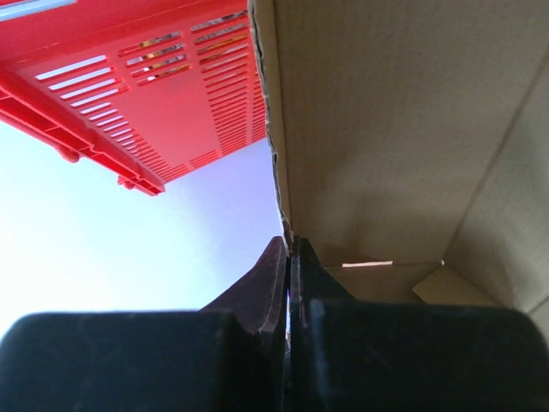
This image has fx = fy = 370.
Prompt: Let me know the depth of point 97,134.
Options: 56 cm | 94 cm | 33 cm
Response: 33 cm

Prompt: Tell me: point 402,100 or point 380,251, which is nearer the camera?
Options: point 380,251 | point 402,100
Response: point 402,100

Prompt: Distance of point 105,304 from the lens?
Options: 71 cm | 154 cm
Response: 71 cm

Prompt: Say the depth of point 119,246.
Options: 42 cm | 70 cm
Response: 70 cm

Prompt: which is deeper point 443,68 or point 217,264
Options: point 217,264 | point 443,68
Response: point 217,264

